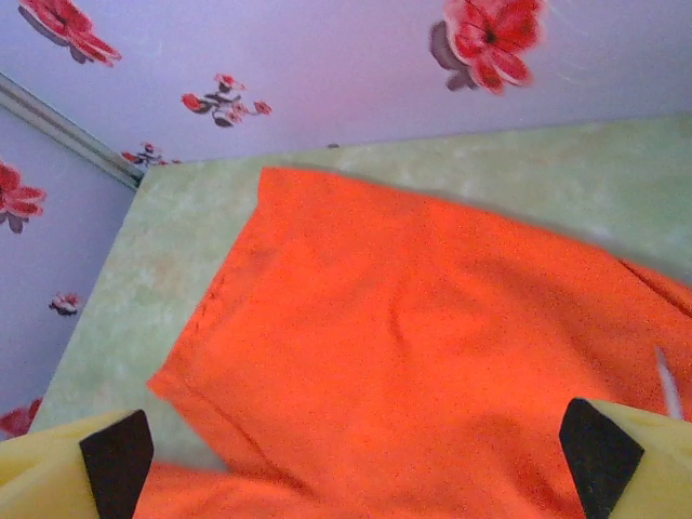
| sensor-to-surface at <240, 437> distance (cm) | 40 |
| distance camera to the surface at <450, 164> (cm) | 43 |
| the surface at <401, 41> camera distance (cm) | 35 |
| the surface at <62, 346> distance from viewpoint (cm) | 64 |
